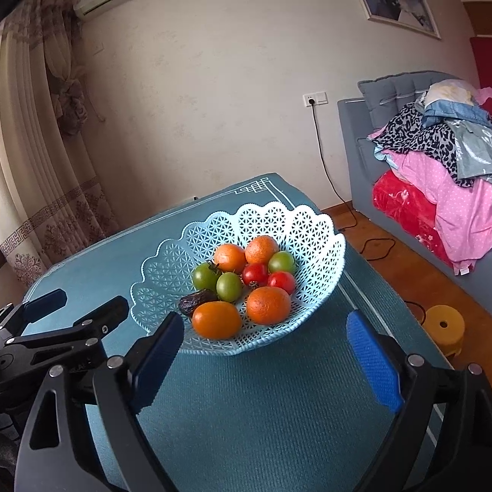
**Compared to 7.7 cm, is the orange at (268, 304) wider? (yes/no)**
no

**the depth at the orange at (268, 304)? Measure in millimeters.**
around 189 mm

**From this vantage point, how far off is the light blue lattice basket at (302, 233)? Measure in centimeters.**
around 27.1 cm

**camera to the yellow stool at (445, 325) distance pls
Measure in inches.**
around 27.1 in

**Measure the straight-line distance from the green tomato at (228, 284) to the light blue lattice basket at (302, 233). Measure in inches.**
around 4.1 in

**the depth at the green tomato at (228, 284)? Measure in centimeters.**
around 23.2 cm

